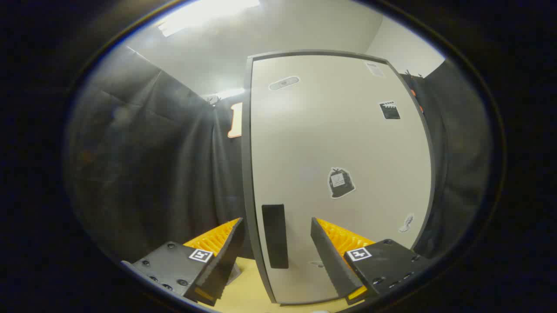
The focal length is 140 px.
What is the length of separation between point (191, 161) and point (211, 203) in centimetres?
34.9

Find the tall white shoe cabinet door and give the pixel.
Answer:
(339, 174)

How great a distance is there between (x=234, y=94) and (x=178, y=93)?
1.713 ft

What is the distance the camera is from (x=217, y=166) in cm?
92.0

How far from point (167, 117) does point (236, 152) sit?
1.943 feet

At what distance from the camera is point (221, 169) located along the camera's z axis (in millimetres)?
925

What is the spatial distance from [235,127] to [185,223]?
0.844 metres

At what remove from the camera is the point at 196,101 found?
3.138 feet

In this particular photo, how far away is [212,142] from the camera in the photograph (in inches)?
38.33

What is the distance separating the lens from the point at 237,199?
0.887 m

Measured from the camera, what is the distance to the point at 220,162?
93.5 cm

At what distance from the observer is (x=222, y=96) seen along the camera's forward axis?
1.140m

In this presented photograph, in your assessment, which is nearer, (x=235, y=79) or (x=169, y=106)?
(x=169, y=106)

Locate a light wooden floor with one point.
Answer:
[248,291]

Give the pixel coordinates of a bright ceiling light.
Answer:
(204, 14)

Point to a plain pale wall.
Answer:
(269,35)

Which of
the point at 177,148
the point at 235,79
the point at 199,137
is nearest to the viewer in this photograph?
the point at 177,148

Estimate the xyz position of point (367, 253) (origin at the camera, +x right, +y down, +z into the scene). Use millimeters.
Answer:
(55, 68, 61)

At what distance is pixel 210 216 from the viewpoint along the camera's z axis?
30.71 inches

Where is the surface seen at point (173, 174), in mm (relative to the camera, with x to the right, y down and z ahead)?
(-673, 91, 693)

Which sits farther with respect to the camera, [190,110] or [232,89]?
[232,89]
